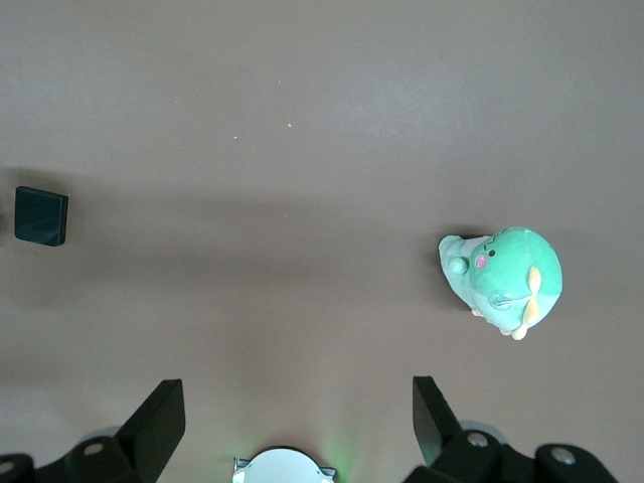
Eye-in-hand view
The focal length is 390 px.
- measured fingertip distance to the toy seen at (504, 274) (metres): 0.353
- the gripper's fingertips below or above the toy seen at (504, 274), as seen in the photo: below
